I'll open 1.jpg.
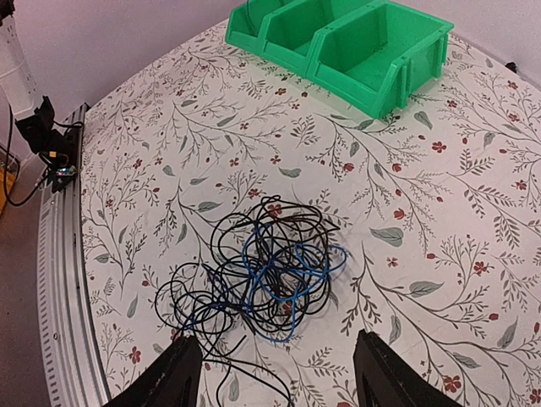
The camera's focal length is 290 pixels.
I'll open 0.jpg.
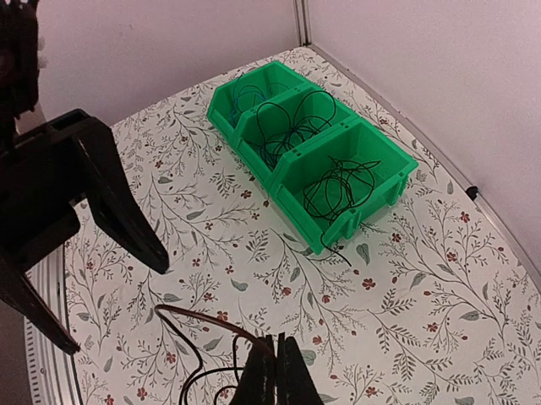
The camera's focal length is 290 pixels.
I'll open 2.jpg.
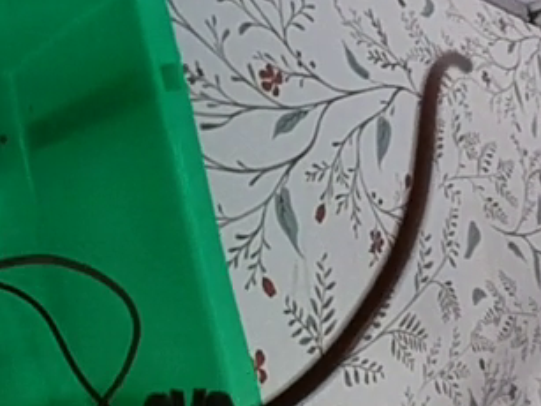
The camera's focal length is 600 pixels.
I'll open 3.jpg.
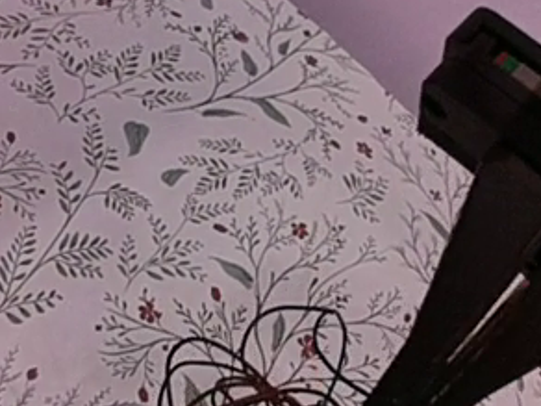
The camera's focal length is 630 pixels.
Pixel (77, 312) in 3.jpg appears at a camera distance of 13.3 inches.
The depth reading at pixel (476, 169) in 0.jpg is 15.9 inches.
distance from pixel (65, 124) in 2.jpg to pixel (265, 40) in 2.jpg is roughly 5.5 inches
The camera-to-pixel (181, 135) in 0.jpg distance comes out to 22.9 inches.
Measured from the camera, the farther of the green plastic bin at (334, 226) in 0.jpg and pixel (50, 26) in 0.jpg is pixel (50, 26) in 0.jpg.
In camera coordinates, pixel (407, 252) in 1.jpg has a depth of 9.6 inches.
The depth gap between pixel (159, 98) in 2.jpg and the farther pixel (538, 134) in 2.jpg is 15.8 inches.
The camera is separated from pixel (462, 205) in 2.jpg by 15.8 inches.
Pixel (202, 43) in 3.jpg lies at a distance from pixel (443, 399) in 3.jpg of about 17.2 inches.
